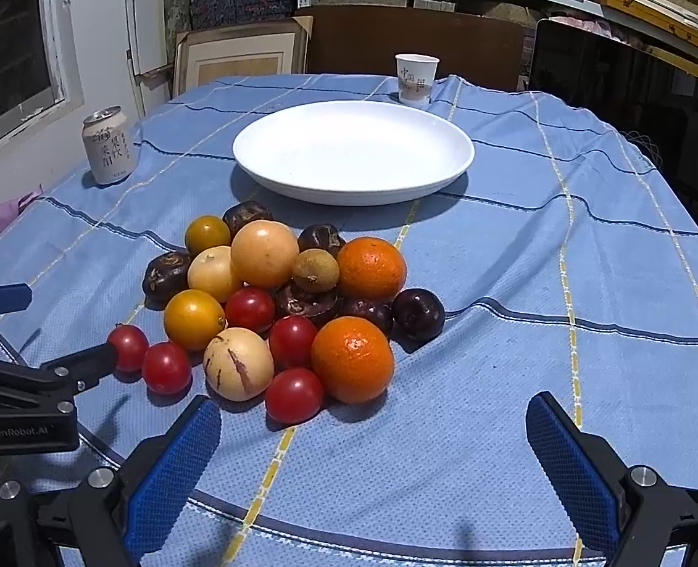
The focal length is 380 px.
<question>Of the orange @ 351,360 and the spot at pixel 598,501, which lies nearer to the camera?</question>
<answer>spot at pixel 598,501</answer>
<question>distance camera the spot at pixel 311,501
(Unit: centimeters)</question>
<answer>15.7</answer>
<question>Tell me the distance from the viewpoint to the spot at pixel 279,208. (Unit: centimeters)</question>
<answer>34.4</answer>
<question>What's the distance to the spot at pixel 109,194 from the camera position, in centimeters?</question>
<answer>38.4</answer>
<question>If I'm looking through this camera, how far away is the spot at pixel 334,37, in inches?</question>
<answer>49.8</answer>
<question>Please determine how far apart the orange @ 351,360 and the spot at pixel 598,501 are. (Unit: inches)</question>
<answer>5.2</answer>
